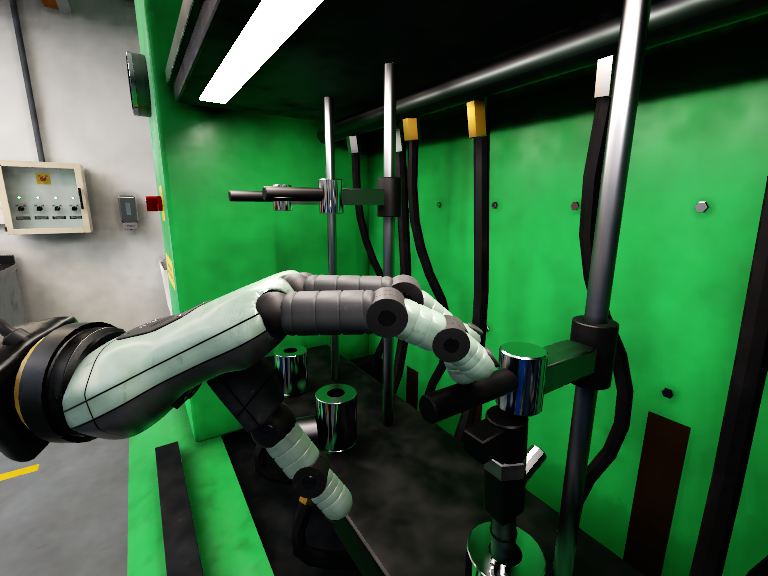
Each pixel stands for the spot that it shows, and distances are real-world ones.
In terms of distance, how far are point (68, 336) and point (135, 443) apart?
80.7 cm

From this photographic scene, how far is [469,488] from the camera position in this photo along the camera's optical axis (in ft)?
1.463

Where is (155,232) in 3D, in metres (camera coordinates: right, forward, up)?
(-1.784, 2.956, 0.433)

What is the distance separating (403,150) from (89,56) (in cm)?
310.6

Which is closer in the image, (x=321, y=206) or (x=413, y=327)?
(x=413, y=327)

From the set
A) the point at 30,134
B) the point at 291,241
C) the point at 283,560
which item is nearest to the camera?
the point at 283,560

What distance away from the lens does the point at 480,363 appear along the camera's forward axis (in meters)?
0.180

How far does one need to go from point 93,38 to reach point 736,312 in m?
3.606

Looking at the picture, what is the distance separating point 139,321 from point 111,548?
1934 mm

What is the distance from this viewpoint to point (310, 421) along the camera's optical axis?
49.6cm

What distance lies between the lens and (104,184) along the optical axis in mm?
2731

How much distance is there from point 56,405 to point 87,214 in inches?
120.55

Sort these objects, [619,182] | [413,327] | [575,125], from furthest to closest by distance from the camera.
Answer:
[575,125]
[619,182]
[413,327]

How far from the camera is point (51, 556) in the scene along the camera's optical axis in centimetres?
142.5

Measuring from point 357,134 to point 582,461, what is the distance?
59.3cm

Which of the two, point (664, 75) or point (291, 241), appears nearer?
point (664, 75)

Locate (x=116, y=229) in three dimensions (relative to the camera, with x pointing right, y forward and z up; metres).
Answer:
(-1.990, 2.818, 0.435)

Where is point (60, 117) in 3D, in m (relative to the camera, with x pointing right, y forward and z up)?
(-2.169, 2.539, 1.143)

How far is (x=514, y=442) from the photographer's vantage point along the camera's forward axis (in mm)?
239

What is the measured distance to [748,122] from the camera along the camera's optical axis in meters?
0.340

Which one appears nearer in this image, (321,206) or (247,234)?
(321,206)

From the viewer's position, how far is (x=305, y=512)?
1.586 ft

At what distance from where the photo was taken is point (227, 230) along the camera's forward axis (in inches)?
29.02
